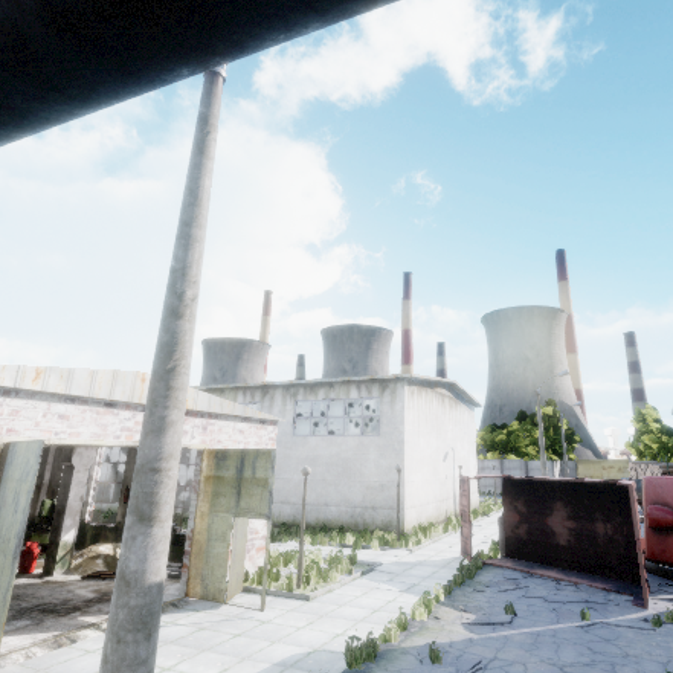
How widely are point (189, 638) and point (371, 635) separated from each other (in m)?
4.00

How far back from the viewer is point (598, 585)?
14.7 meters

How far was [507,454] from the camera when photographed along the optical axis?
57525 mm

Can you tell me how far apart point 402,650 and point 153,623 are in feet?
24.0

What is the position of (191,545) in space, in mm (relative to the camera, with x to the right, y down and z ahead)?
(-3935, 5781, 14690)

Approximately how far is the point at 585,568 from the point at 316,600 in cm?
921

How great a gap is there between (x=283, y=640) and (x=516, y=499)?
11.4m

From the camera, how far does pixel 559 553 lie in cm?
1723

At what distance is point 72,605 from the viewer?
45.4ft

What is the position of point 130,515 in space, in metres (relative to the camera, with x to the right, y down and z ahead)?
(-1.96, 1.71, 5.14)

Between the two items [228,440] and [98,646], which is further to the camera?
[228,440]

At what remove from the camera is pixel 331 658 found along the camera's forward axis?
399 inches

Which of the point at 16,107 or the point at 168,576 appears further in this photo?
the point at 168,576

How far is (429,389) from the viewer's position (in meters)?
30.5

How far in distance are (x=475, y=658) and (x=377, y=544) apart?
12221mm

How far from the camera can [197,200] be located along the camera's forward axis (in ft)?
19.5

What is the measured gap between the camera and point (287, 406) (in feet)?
98.8

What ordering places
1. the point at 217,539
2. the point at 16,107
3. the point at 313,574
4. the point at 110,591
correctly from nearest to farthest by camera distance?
the point at 16,107 → the point at 217,539 → the point at 110,591 → the point at 313,574

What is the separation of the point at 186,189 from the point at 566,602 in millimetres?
14292

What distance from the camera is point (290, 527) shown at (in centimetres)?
2823

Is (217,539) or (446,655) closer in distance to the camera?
(446,655)

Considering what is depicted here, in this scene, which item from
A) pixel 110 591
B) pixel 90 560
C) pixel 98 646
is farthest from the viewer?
pixel 90 560

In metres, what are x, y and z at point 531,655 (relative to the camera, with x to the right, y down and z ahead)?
(3.99, 6.39, 9.97)
